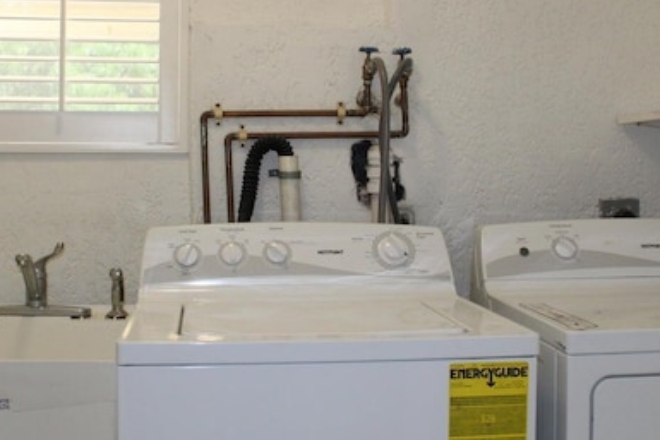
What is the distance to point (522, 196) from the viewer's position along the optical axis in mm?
2122

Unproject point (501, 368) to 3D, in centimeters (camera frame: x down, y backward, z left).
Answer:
(25, -119, -29)

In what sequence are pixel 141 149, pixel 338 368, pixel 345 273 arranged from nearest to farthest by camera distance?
pixel 338 368, pixel 345 273, pixel 141 149

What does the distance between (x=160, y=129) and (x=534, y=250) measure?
1.10 meters

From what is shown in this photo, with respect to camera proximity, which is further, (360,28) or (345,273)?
(360,28)

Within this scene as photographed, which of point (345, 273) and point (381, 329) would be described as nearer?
point (381, 329)

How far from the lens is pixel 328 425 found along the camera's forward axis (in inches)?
45.9

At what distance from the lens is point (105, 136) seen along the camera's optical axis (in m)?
1.96

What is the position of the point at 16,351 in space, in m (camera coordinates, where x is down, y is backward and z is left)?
(0.34, -1.81, 0.82)

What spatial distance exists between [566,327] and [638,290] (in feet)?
1.79

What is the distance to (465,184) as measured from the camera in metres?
2.10

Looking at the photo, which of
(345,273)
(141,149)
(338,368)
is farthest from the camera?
(141,149)

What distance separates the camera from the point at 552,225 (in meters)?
1.80

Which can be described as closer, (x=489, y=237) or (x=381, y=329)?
(x=381, y=329)

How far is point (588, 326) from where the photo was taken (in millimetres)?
1291

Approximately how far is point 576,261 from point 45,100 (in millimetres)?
1524

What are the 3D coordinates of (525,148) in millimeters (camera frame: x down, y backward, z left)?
(-225, -2120, -608)

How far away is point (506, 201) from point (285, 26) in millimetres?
860

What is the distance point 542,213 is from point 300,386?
4.07 feet

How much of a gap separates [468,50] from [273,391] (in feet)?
4.37

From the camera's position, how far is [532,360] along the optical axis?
121cm

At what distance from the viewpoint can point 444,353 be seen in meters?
1.18

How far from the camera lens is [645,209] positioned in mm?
2191
